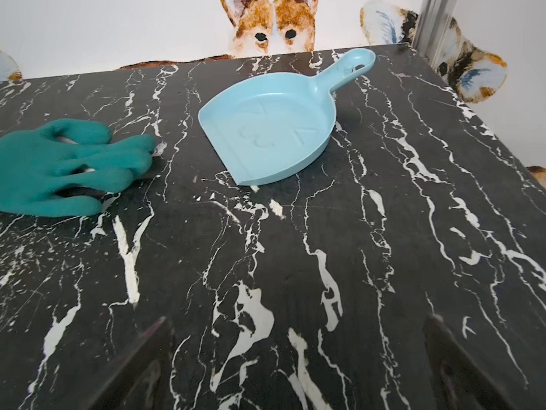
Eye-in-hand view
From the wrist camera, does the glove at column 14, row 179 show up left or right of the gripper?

Left for the glove at column 14, row 179.

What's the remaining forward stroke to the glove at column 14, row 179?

0.135 metres from the fingertips.

